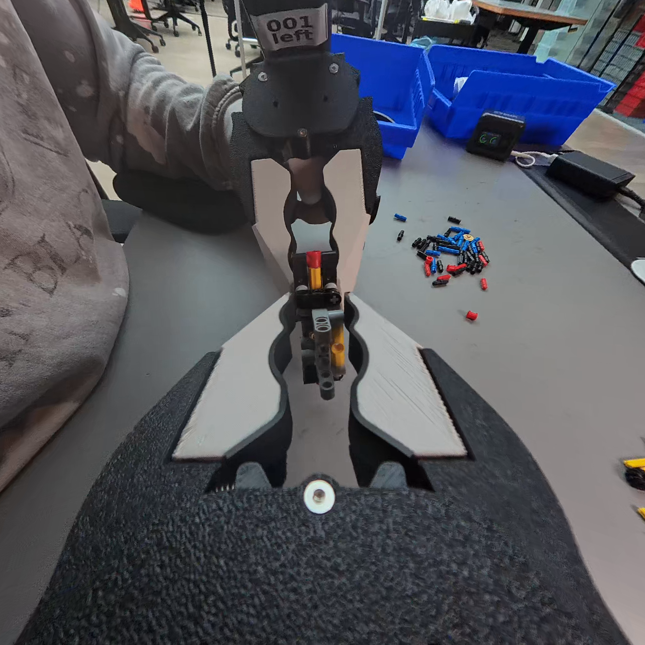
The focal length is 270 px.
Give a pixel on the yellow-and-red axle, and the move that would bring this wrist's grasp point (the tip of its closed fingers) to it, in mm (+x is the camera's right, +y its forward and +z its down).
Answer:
(313, 268), offset (-4, -11, -14)

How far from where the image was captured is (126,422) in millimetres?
178

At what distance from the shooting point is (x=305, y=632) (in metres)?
0.04

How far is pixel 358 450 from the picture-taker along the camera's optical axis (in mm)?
77

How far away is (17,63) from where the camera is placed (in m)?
0.17

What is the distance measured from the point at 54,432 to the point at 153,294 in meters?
0.12

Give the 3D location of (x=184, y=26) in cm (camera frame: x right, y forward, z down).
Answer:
(-202.1, 397.6, -434.6)

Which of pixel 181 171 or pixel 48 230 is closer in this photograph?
pixel 48 230

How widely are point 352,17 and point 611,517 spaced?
14.047 ft

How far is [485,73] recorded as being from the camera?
1.477 feet

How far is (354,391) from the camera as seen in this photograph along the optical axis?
7.9 cm

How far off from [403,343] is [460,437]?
0.04m

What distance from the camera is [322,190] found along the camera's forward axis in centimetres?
17.3

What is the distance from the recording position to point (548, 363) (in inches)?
9.24

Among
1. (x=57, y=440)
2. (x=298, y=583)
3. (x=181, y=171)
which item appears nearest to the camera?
(x=298, y=583)

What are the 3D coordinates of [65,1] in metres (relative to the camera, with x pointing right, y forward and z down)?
(-0.206, 0.217, -0.257)

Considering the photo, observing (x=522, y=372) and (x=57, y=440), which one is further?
(x=522, y=372)

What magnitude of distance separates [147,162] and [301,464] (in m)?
0.35
